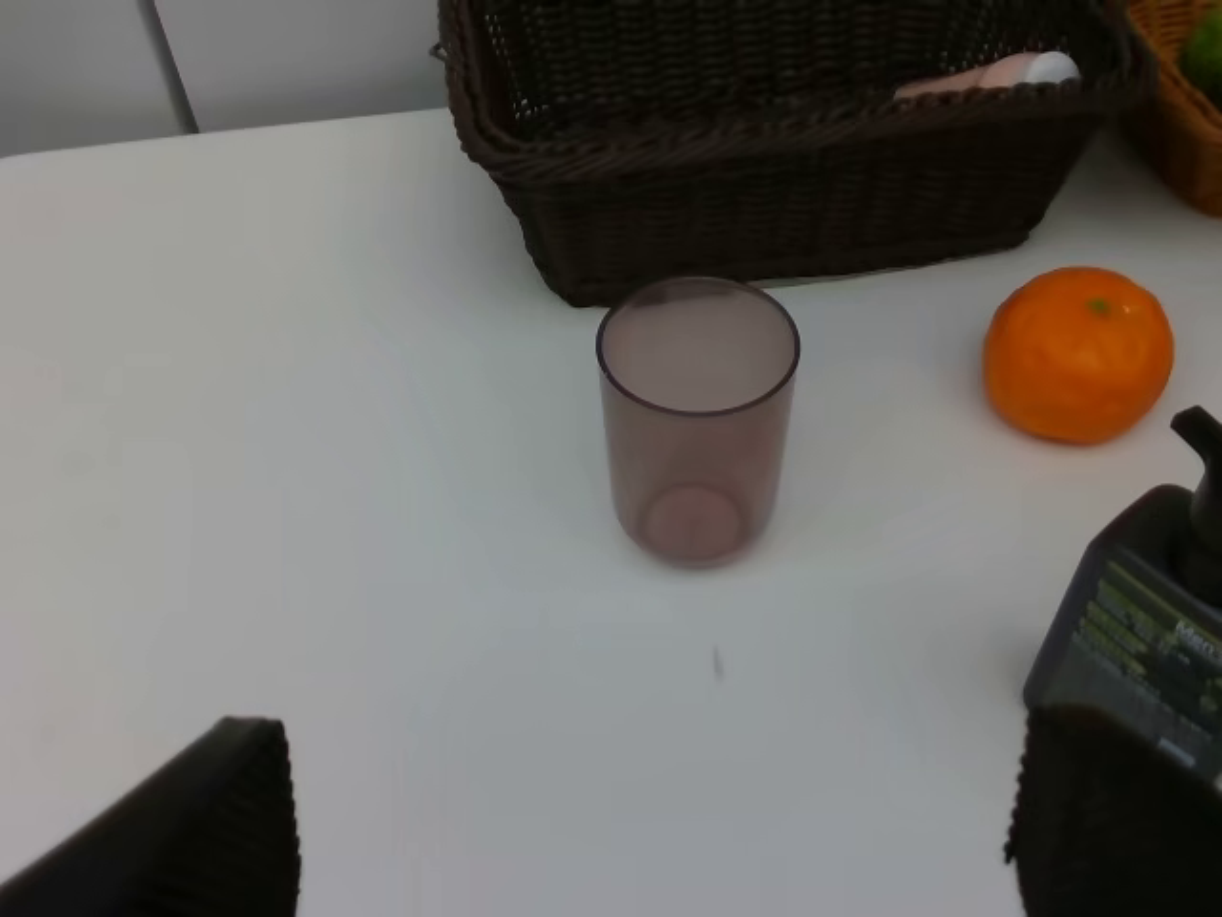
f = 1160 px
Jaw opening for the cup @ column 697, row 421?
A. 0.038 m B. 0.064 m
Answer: B. 0.064 m
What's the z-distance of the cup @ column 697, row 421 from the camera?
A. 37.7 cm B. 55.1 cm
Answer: A. 37.7 cm
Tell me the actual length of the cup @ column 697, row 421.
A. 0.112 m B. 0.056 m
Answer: A. 0.112 m
